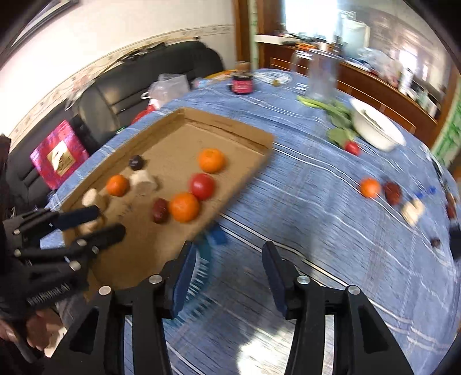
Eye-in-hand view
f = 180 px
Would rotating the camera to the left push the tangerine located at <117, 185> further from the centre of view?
no

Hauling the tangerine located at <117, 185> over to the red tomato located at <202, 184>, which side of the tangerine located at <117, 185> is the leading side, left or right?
right

